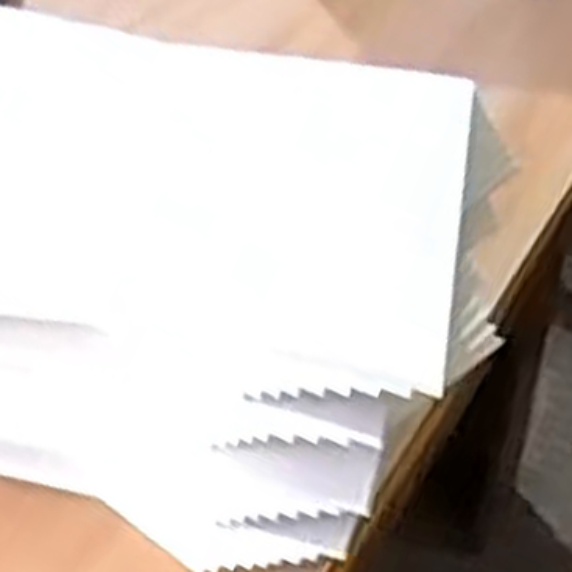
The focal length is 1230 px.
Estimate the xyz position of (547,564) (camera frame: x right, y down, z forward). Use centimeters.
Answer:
(38.5, 41.2, 187.6)

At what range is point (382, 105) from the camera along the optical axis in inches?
30.48

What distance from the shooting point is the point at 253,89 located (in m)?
0.81

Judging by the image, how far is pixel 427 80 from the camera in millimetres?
782

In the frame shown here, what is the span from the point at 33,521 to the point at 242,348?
0.15 m

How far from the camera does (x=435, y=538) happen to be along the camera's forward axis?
187.2 centimetres

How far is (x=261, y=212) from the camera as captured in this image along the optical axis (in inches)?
29.27

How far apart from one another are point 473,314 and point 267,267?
0.21 meters

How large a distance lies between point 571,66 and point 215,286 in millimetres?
928

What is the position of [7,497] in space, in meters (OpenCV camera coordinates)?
(-0.157, 0.120, 0.684)

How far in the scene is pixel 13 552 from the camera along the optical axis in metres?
0.66

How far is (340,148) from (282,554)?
0.810ft

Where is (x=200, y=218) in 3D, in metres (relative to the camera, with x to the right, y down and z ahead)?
(-0.053, -0.042, 0.760)

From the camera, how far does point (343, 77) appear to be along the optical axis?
0.80m

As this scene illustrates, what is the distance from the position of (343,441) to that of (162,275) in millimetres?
197

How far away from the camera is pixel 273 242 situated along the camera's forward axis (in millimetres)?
730

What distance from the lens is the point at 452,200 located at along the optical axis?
2.243 ft
